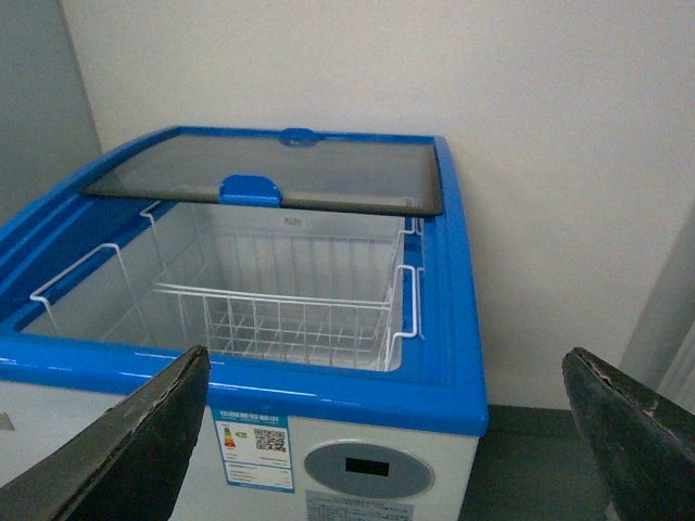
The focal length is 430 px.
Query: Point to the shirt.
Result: The camera can't see the shirt from here.
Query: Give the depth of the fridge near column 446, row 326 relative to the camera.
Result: 0.382 m.
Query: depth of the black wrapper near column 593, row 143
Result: I don't see a black wrapper.
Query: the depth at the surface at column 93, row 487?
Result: 0.062 m.
